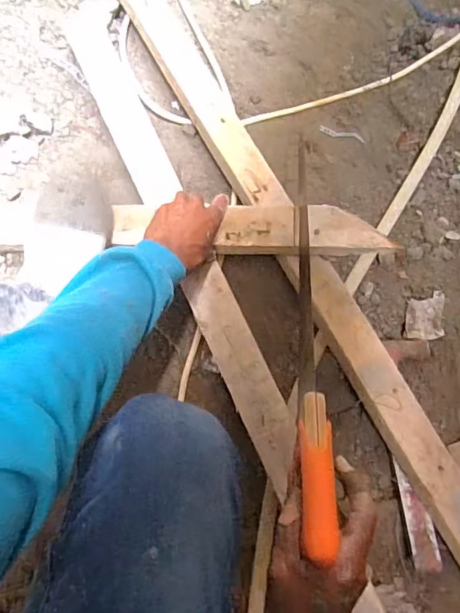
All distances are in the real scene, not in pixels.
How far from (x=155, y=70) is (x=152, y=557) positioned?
671 mm

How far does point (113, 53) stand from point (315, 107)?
32.7cm

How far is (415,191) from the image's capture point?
2.279 feet

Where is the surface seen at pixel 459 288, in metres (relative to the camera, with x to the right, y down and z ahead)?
(0.316, -0.025, 0.623)

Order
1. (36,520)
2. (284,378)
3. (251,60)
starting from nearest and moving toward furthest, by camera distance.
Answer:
(36,520)
(284,378)
(251,60)

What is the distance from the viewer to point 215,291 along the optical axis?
59.5 cm

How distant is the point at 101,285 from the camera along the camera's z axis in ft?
1.242

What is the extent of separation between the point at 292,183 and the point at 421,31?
0.367 meters

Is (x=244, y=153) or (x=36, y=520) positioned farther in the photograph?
(x=244, y=153)

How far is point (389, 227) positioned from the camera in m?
0.683

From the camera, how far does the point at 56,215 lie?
1.752 ft

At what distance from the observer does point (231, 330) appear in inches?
22.96

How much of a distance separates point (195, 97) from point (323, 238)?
0.288 metres

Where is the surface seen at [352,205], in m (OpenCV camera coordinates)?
(0.188, -0.156, 0.691)

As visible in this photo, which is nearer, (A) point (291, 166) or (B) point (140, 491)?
(B) point (140, 491)

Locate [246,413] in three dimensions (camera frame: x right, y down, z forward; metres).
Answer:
(0.021, 0.135, 0.581)

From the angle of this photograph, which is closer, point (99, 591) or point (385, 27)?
point (99, 591)

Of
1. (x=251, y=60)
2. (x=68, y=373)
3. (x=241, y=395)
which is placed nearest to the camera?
(x=68, y=373)

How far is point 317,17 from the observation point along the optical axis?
77.2 cm

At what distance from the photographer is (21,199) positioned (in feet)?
2.135

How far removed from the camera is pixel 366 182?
2.306 feet

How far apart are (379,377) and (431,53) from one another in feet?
1.823

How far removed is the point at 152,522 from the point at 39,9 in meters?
0.771
